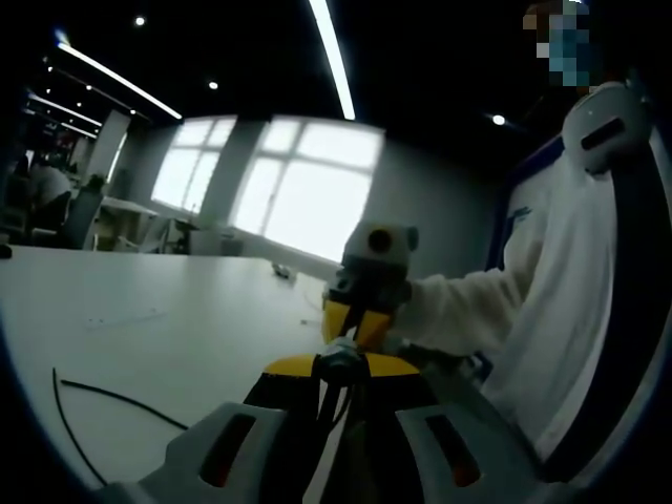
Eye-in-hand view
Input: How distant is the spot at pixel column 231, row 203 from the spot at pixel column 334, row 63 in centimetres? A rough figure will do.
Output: 215
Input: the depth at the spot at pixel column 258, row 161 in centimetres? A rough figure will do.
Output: 272
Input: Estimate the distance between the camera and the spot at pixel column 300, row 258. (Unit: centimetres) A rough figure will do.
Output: 261
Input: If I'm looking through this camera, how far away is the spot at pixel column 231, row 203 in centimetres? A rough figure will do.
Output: 270
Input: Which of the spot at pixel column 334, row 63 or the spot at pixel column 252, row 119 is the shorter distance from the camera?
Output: spot at pixel column 334, row 63
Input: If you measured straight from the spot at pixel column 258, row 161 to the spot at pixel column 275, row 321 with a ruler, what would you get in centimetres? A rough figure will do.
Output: 260
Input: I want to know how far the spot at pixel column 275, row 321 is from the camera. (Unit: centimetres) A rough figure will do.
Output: 80
